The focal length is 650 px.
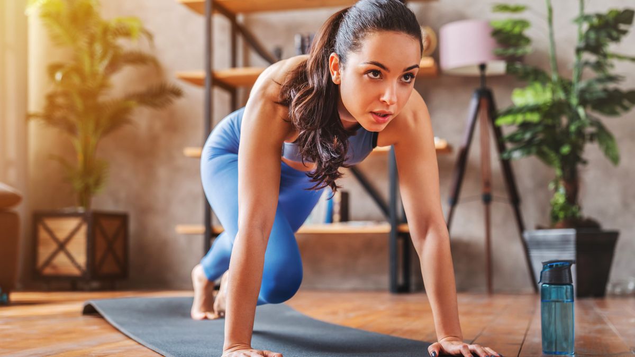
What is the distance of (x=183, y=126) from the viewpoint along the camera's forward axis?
4.11 meters

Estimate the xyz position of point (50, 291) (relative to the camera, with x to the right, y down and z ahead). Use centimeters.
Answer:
(-147, 63, 361)

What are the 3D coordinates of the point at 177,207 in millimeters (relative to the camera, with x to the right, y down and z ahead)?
(-879, 182, 4090)

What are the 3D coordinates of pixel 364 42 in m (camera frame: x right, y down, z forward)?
(0.09, -0.25, 1.21)

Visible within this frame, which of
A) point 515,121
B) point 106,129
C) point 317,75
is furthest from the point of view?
point 106,129

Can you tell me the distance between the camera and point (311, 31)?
393 centimetres

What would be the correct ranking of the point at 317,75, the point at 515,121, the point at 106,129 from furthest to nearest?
1. the point at 106,129
2. the point at 515,121
3. the point at 317,75

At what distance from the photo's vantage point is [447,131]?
12.3 ft

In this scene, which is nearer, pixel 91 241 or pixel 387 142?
pixel 387 142

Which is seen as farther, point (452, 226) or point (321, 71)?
point (452, 226)

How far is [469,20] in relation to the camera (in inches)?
139

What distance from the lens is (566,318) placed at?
142cm

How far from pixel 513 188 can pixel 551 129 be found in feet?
1.27

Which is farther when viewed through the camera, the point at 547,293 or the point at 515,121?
the point at 515,121

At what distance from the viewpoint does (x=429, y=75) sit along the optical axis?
11.9 ft

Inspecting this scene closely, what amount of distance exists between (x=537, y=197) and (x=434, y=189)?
7.95 feet

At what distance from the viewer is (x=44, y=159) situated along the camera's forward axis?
4258 millimetres

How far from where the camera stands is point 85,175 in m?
3.87

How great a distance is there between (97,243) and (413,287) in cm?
180

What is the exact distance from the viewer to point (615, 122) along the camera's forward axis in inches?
141

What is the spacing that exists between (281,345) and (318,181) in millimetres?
412

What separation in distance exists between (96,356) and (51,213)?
98.5 inches

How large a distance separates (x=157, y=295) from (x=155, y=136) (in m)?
1.24
